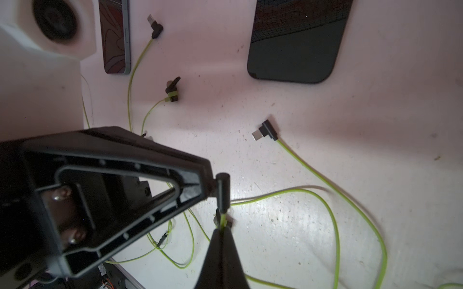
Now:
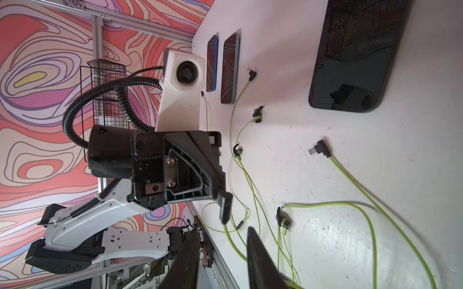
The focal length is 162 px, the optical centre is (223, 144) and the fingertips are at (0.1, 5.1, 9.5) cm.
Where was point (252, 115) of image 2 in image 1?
[165, 91]
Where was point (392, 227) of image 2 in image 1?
[346, 205]
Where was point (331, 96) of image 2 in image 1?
[275, 64]
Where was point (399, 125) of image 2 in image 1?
[351, 97]
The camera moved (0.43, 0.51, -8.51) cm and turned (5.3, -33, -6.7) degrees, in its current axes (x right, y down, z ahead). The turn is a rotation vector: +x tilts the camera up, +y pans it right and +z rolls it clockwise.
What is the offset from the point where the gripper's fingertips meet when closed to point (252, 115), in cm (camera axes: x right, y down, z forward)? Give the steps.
Same point in image 1: (165, 91)
Lens distortion: small
With the camera's turn undone = (165, 91) rotated by (-5.3, 33, 6.7) degrees = (267, 108)
Parallax in x = 267 - 252 = 15 px
Pixels from centre = 267 - 223 = 44 px
Depth = (focal length * move right - pixels from centre * move ahead) / parallax = (162 * 0.43 - 44 * (-8.51)) / 15 = (69.66 - (-374.44)) / 15 = 444.1 / 15 = 29.6 cm
Right of the camera ≈ 5.3 cm
Down from the camera ≈ -4.8 cm
From the fingertips = (right, down, depth) - fingertips = (5.3, -4.8, 29.6) - (0.1, 5.1, 9.5) = (5.2, -9.9, 20.1) cm
Between the fingers? no
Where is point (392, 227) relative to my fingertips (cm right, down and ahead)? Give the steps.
Same point in image 1: (346, 205)
Lens distortion: small
With the camera's turn undone = (346, 205) rotated by (-5.3, 33, 6.7) degrees = (678, 370)
Parallax in x = 678 - 392 = 286 px
Pixels from centre = 678 - 223 = 455 px
Depth = (focal length * move right - pixels from centre * move ahead) / parallax = (162 * 0.43 - 455 * (-8.51)) / 286 = (69.66 - (-3872.05)) / 286 = 3941.71 / 286 = 13.8 cm
Right of the camera ≈ 14.4 cm
Down from the camera ≈ 6.7 cm
From the fingertips = (right, down, depth) - fingertips = (14.4, 6.7, 13.8) - (0.1, 5.1, 9.5) = (14.3, 1.6, 4.3) cm
Between the fingers? no
